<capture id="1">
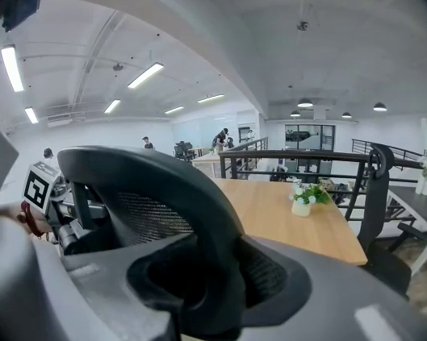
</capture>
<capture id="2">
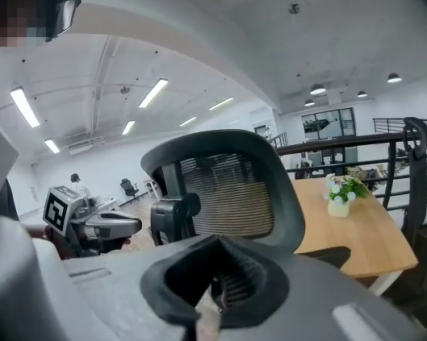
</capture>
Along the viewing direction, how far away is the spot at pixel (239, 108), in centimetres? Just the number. 523.3
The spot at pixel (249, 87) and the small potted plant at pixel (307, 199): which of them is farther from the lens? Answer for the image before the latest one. spot at pixel (249, 87)
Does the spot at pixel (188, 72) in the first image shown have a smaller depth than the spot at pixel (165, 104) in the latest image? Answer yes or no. yes
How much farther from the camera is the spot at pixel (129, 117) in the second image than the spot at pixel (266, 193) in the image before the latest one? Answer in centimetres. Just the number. 351.8
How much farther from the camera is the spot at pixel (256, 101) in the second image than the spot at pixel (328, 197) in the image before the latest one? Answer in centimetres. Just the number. 423.4
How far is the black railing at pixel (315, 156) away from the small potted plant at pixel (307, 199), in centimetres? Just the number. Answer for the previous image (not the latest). 79.2
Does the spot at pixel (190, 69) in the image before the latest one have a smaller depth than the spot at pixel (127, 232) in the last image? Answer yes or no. no
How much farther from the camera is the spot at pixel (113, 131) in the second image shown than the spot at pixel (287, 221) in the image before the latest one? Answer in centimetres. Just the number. 401.7
